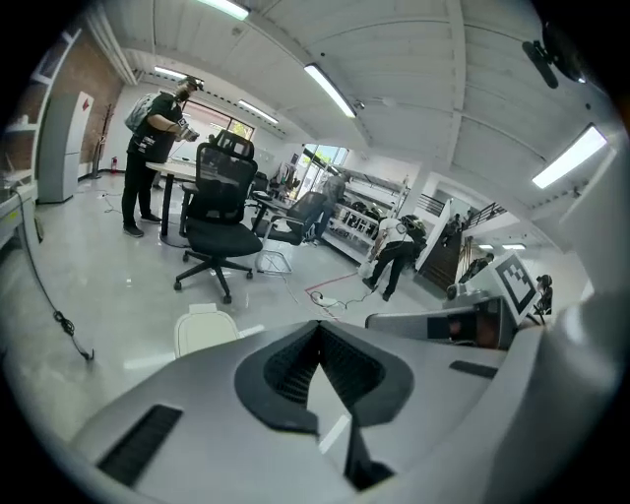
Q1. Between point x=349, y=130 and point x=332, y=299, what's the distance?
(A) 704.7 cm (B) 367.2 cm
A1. B

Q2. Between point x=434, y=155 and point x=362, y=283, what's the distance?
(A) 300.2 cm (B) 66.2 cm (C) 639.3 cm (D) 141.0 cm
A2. A

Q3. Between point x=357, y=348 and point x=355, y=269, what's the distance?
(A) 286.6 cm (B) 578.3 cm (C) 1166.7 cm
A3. A

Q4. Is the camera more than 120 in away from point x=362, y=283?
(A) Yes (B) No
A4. B

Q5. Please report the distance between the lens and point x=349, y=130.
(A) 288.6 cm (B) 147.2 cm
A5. A

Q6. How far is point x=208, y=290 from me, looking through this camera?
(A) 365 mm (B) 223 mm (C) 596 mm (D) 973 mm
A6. D

